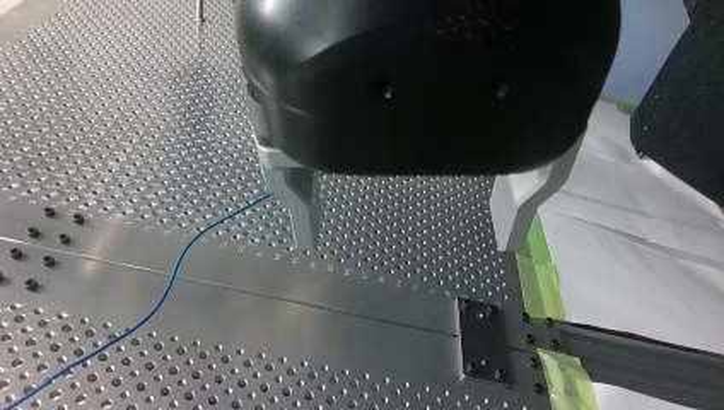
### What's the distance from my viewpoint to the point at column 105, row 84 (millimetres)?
roughly 718 millimeters

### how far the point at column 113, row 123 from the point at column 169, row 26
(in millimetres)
roughly 293 millimeters

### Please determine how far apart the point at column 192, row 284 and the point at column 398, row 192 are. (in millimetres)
roughly 305 millimeters

